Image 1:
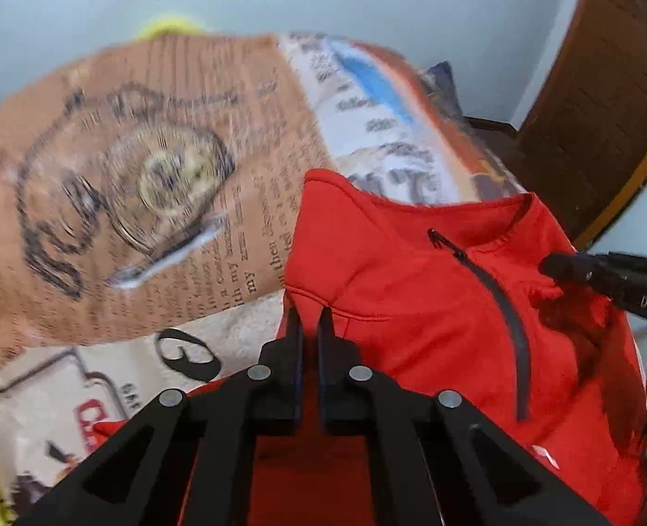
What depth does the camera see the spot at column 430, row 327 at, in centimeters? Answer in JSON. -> {"answer_cm": 13.6}
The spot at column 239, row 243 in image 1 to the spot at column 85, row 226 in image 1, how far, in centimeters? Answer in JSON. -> {"answer_cm": 13.9}
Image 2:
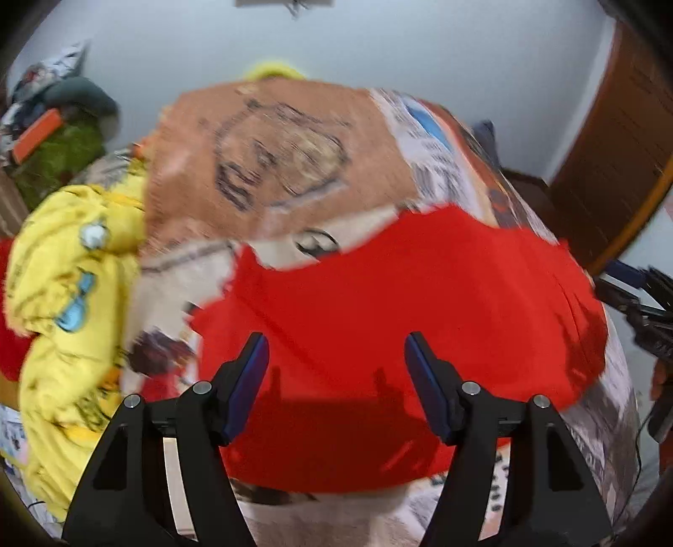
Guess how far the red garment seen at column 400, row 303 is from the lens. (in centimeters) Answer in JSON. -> {"answer_cm": 23.0}
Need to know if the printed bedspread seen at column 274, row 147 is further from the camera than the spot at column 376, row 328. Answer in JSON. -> {"answer": true}
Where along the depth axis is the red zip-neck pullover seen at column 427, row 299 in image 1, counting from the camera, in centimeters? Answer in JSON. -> {"answer_cm": 14.4}
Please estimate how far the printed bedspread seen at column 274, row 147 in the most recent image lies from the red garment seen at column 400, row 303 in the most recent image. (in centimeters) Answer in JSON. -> {"answer_cm": 29.1}
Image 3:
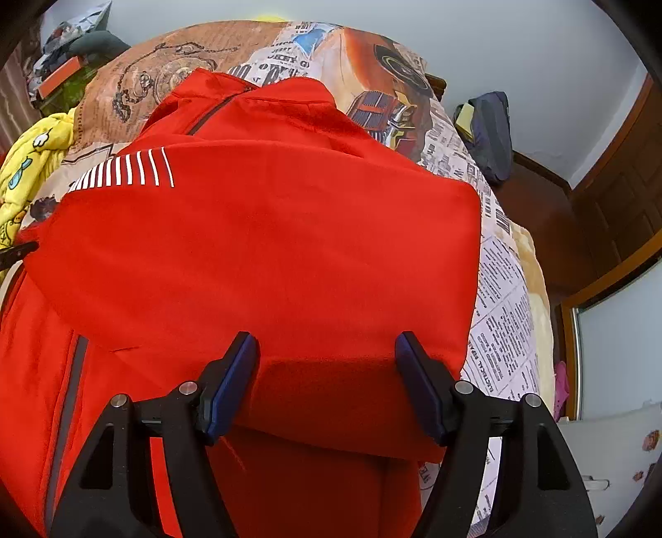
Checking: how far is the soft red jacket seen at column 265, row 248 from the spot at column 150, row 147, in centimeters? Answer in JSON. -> {"answer_cm": 14.7}
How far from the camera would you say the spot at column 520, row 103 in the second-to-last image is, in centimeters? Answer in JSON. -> {"answer_cm": 104.5}
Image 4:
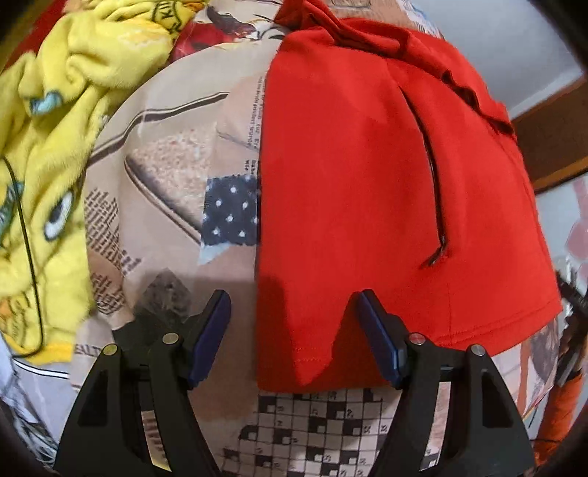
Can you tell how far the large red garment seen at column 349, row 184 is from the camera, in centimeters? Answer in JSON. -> {"answer_cm": 12.2}
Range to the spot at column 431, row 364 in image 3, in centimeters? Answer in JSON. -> {"answer_cm": 8.3}
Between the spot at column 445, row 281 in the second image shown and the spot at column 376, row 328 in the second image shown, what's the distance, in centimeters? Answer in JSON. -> {"answer_cm": 8.3}
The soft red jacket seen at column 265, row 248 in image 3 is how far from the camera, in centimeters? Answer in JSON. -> {"answer_cm": 13.3}
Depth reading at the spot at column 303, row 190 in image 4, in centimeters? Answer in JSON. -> {"answer_cm": 11.9}
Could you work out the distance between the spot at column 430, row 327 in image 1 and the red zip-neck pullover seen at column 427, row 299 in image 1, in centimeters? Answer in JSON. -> {"answer_cm": 1.6}
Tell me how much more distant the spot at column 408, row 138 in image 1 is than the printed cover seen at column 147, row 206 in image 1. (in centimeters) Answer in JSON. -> {"answer_cm": 3.2}
